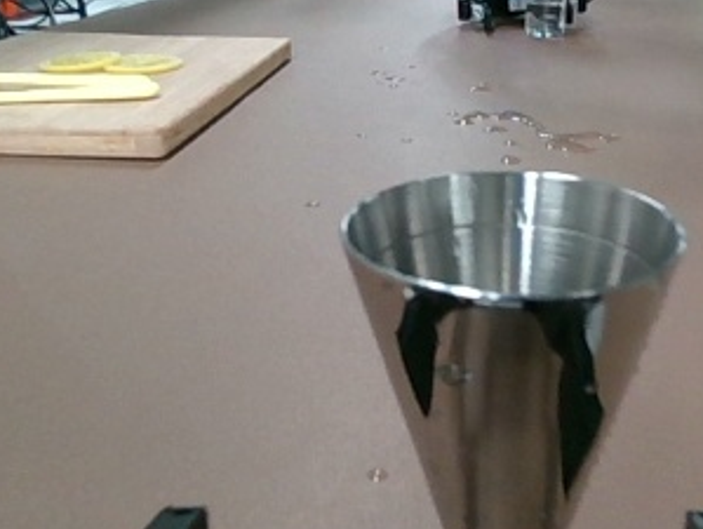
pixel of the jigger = (513, 396)
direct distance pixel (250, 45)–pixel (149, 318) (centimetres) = 49.5
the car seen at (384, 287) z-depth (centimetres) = No car visible.
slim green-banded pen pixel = Can't see any slim green-banded pen.
